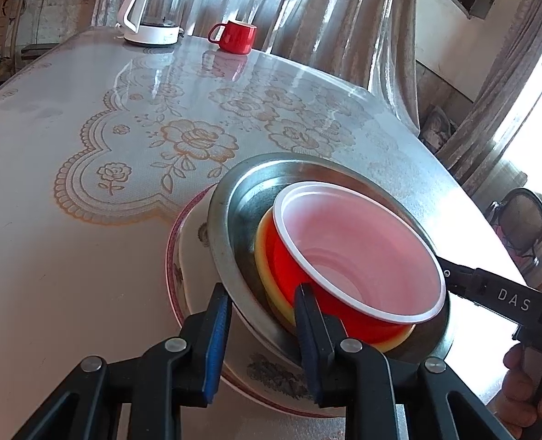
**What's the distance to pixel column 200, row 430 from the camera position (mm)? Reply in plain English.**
The camera sees pixel column 200, row 430 at a depth of 119 millimeters.

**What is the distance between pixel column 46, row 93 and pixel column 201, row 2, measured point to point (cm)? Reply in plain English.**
The direct distance between pixel column 46, row 93 and pixel column 201, row 2 works out to 158.0 centimeters.

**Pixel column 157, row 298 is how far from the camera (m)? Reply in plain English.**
The camera is separated from pixel column 157, row 298 by 0.166 meters.

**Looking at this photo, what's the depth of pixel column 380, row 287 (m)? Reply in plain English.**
The z-distance from the camera to pixel column 380, row 287 is 0.173 meters.

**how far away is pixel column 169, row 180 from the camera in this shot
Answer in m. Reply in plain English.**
The estimated depth of pixel column 169, row 180 from the camera is 0.244 meters.

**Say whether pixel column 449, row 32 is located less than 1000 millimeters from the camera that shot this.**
No.

